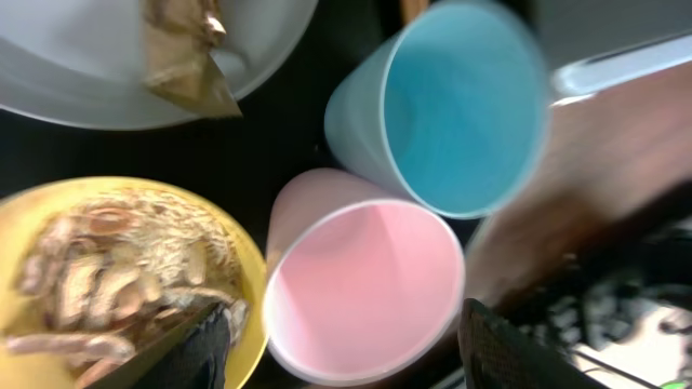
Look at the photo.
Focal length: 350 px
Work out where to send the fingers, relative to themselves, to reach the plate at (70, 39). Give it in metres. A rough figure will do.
0.12 to the left, 0.07 up, 0.09 forward
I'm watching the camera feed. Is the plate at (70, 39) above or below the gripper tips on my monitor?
above
